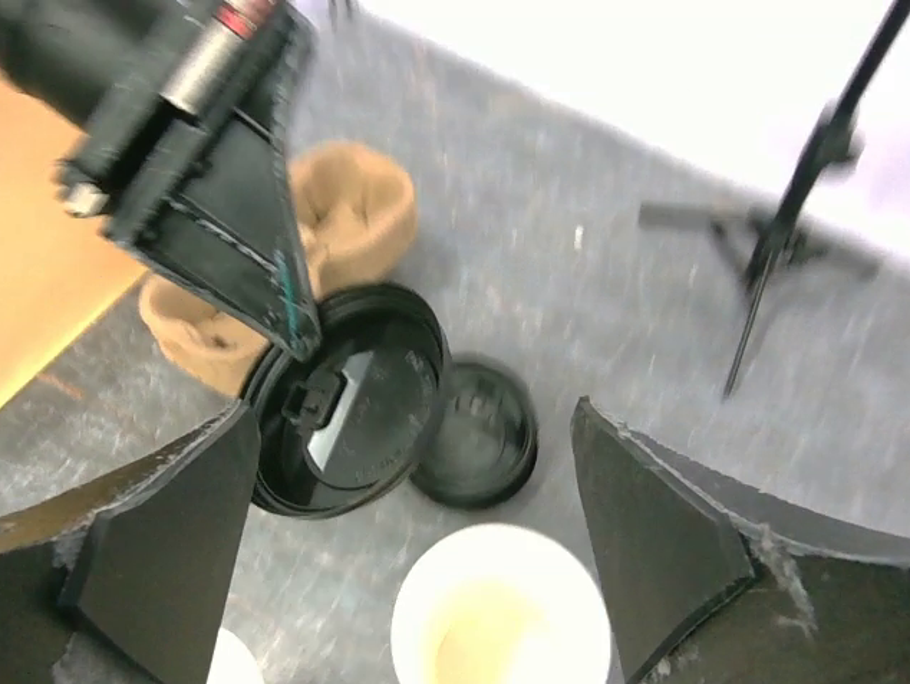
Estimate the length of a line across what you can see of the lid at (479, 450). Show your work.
True size ≈ 10.0 cm
Endpoints: (459, 507), (509, 371)
Size in the image = √((509 − 459)² + (507 − 371)²) = 145 px
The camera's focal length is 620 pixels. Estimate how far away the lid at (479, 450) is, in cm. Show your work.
Depth = focal length × true size ÷ size in the image = 620 × 10.0 ÷ 145 = 42.8 cm
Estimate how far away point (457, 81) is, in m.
0.69
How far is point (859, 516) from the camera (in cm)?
38.0
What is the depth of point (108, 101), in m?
0.20
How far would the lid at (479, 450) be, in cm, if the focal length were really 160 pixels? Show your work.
Depth = focal length × true size ÷ size in the image = 160 × 10.0 ÷ 145 = 11.0 cm
